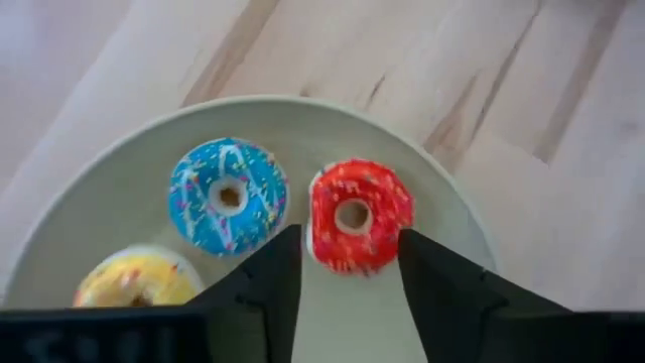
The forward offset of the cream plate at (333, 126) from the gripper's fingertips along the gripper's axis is 5.3cm.
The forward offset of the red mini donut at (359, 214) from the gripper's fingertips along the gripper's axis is 3.7cm.
